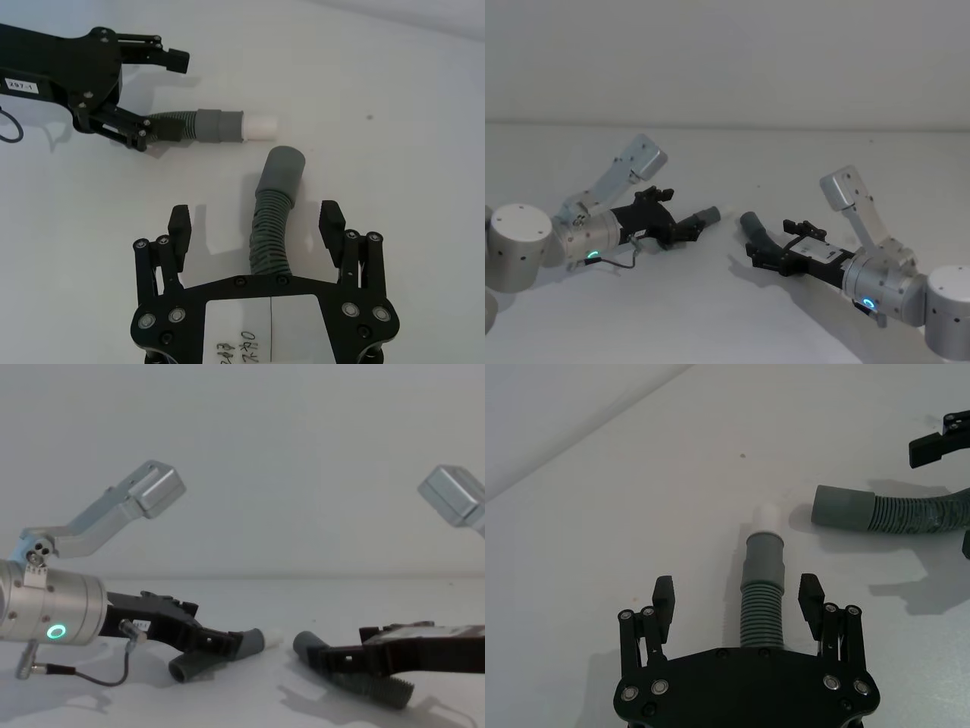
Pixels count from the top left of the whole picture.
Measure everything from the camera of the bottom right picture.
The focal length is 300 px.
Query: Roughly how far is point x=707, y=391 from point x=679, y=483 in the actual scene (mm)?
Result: 145 mm
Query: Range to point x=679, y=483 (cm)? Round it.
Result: 22 cm
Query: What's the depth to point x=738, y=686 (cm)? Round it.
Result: 8 cm
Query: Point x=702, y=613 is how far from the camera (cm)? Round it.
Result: 16 cm
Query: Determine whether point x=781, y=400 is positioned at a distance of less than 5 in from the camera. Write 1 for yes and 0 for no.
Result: 0
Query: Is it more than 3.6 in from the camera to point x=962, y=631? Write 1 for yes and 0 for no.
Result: 1
